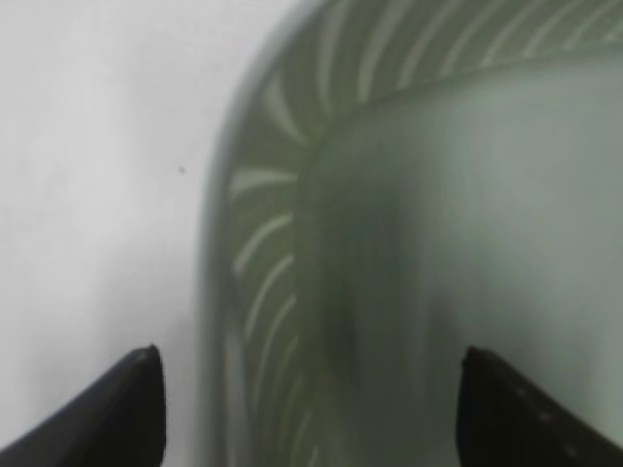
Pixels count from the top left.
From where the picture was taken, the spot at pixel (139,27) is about 124 millimeters away.
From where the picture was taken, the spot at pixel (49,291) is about 129 millimeters away.
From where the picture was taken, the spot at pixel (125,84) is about 125 millimeters away.
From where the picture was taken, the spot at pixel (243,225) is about 134 millimeters away.
